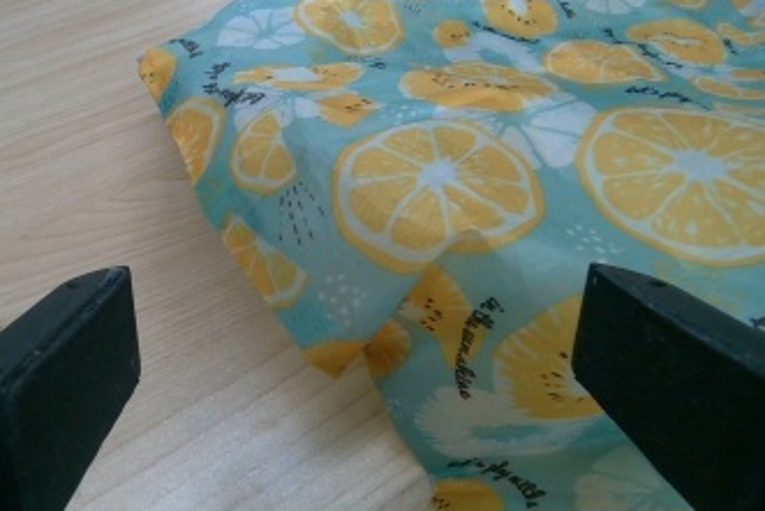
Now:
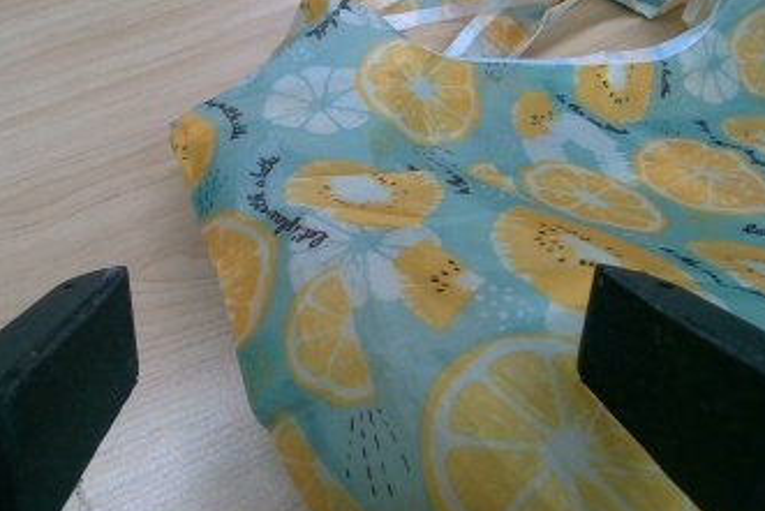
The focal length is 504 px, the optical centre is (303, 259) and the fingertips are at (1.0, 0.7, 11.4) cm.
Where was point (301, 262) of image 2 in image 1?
[243, 113]
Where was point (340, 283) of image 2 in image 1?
[273, 116]
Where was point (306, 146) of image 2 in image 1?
[253, 57]
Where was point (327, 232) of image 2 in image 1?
[264, 93]
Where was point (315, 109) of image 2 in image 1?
[261, 36]
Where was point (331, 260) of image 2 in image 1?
[267, 106]
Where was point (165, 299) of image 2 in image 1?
[141, 214]
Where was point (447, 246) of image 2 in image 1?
[362, 94]
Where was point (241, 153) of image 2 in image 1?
[198, 64]
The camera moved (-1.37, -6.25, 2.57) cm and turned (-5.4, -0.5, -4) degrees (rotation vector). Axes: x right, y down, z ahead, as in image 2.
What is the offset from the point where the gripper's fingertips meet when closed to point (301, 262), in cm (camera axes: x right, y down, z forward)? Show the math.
In image 1: (243, 113)
Lens distortion: small
Without the rotation = (243, 113) rotated by (5.4, 0.5, 4) degrees = (258, 56)
Parallax in y = 56 - 262 = -206 px
Pixels from centre = 56 - 259 = -203 px
Depth = (focal length * move down - pixels from centre * move ahead) / parallax = (504 * (-6.25) - (-203) * 2.57) / (-206) = (-3150 - (-521.71)) / (-206) = -2628.29 / (-206) = 12.8 cm
Right of the camera = (x - centre x) * depth / focal length = (301 - 303) * 12.8 / 504 = -0.1 cm
Down from the camera = (y - centre y) * depth / focal length = (262 - 259) * 12.8 / 504 = 0.1 cm
Offset = (right, down, depth) - fingertips = (-0.1, 0.1, 12.8) - (1.0, 0.7, 11.4) = (-1.1, -0.6, 1.4) cm
Between the fingers? no
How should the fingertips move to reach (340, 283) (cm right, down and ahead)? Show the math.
In image 1: (273, 116)
Lens distortion: small
Without the rotation = (273, 116) rotated by (5.4, 0.5, 4) degrees = (289, 62)
Parallax in y = 62 - 283 = -221 px
Pixels from centre = 62 - 259 = -197 px
Depth = (focal length * move down - pixels from centre * move ahead) / parallax = (504 * (-6.25) - (-197) * 2.57) / (-221) = (-3150 - (-506.29)) / (-221) = -2643.71 / (-221) = 12.0 cm
Right of the camera = (x - centre x) * depth / focal length = (340 - 303) * 12.0 / 504 = 0.9 cm
Down from the camera = (y - centre y) * depth / focal length = (283 - 259) * 12.0 / 504 = 0.6 cm
Offset = (right, down, depth) - fingertips = (0.9, 0.6, 12.0) - (1.0, 0.7, 11.4) = (-0.1, -0.1, 0.6) cm
Between the fingers? maybe
